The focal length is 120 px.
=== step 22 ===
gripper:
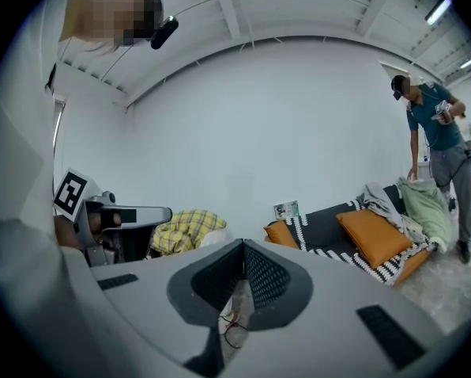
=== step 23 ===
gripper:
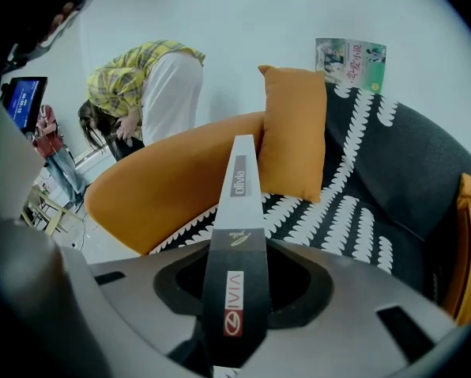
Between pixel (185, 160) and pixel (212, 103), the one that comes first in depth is pixel (185, 160).
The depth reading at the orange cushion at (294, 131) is 218 millimeters.
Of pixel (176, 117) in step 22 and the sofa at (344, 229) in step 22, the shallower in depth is the sofa at (344, 229) in step 22.
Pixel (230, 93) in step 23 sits 577 millimeters from the camera.
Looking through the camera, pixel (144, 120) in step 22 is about 1429 millimeters away.
